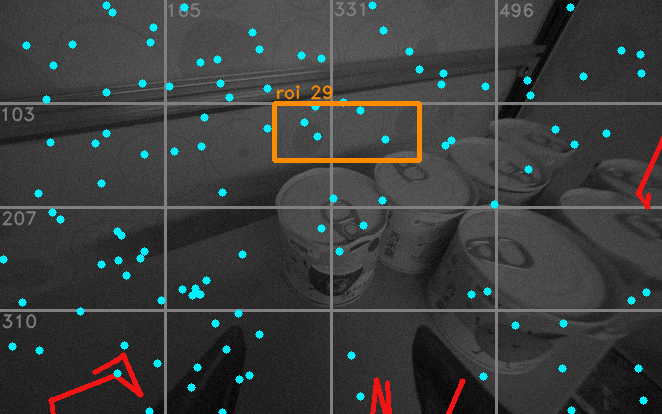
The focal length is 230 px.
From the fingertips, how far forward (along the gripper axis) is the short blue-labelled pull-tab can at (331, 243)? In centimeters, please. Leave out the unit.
4.6
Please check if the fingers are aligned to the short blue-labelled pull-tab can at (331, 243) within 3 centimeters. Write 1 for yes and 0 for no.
1
